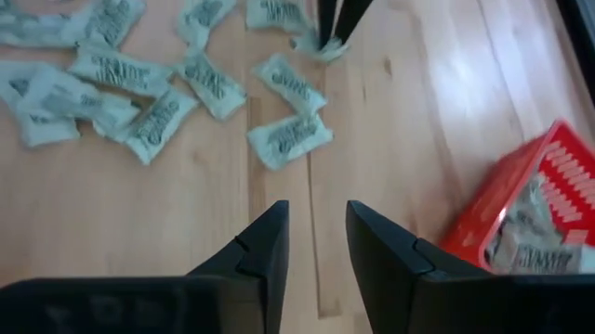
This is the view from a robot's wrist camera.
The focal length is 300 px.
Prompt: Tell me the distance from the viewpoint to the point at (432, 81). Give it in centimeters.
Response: I'd say 28.3 centimeters.

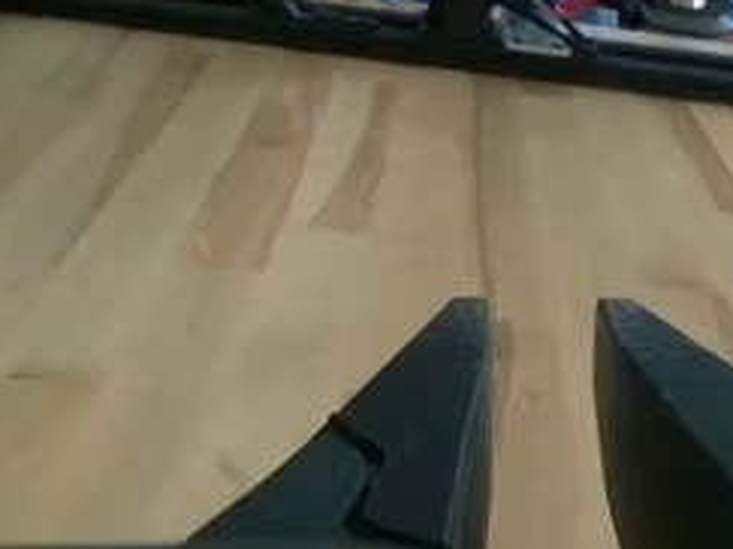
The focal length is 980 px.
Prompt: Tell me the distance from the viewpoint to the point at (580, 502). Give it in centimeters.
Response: I'd say 33.4 centimeters.

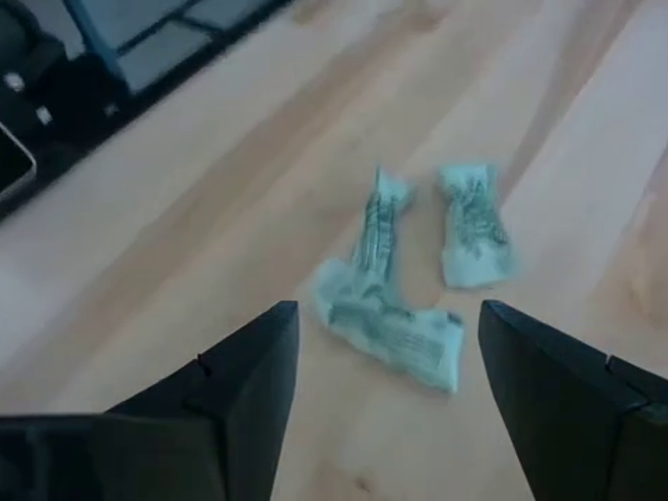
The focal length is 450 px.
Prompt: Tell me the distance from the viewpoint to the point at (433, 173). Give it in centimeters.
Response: I'd say 19.0 centimeters.

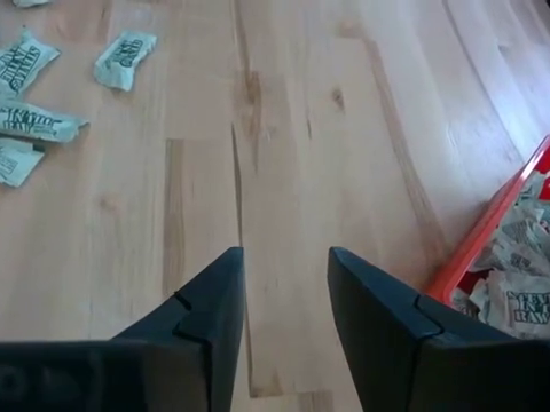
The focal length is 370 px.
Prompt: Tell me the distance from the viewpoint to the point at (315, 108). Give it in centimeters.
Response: I'd say 27.7 centimeters.

